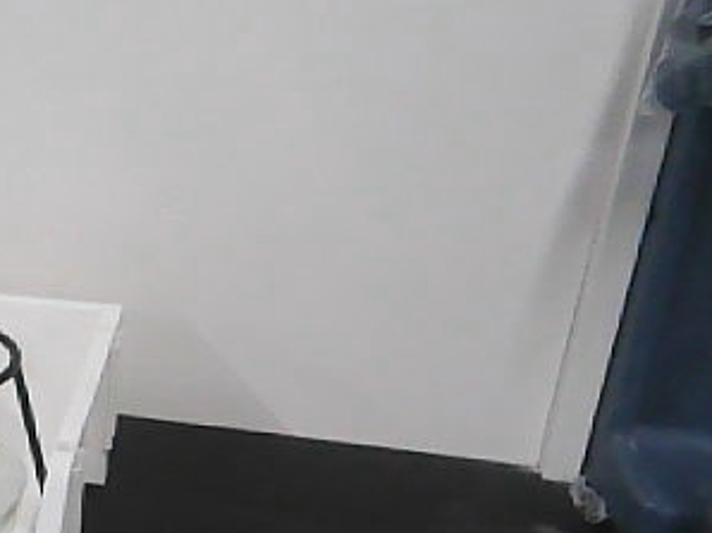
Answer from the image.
<question>What's the distance from my viewpoint to the surface at (63, 94)? I need it in cm. Tell me briefly.</question>
<answer>72.9 centimetres from the camera.</answer>
<question>What distance separates the surface at (431, 503) from the camera? I need it in cm. Tell me briefly.</question>
<answer>Close to 77.4 centimetres.</answer>
<question>Estimate the distance from the camera to the surface at (149, 359). I need it in cm. Tell me briefly.</question>
<answer>About 80.1 centimetres from the camera.</answer>
<question>camera to the surface at (211, 388) distance pls
I need it in cm. Tell me briefly.</question>
<answer>I'd say 81.0 centimetres.</answer>
